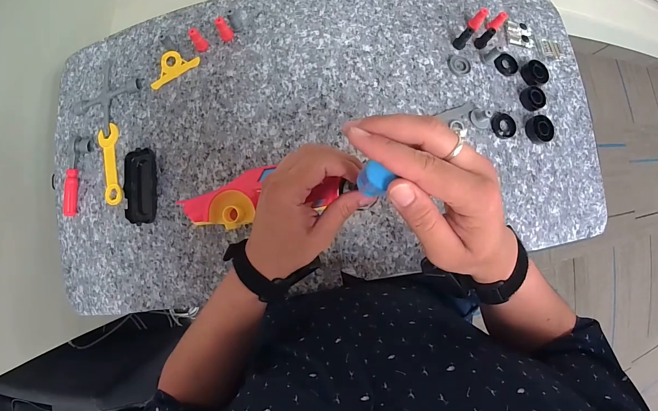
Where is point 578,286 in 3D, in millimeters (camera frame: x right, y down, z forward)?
(1057, 330, 1125)

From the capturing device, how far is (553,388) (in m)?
0.200

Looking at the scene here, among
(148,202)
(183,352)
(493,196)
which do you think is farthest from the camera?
(148,202)

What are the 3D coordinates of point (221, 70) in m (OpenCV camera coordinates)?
(-0.169, -0.209, 0.477)

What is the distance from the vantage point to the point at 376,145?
208 millimetres

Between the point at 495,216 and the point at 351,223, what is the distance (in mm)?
273

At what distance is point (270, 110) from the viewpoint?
0.474 metres

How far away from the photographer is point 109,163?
1.522 feet

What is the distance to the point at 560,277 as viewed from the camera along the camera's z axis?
1129 millimetres

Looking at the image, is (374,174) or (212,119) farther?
(212,119)

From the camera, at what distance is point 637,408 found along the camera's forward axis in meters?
0.160

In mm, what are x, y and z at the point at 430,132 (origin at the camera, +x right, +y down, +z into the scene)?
(66, -49, 211)

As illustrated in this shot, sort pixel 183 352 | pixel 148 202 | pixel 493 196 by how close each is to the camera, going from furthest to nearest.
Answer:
pixel 148 202 > pixel 183 352 > pixel 493 196

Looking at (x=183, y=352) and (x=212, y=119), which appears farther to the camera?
(x=212, y=119)

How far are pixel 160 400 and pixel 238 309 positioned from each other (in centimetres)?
16.3

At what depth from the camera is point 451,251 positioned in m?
0.219

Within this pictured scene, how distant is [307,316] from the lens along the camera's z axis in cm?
39.0

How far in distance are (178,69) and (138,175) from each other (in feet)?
0.575

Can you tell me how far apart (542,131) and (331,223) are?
39.3 centimetres

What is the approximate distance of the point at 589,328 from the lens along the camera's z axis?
1.006 feet

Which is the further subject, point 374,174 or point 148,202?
point 148,202

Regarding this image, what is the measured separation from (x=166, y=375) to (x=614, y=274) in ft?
5.558

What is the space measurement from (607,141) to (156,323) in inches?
79.50
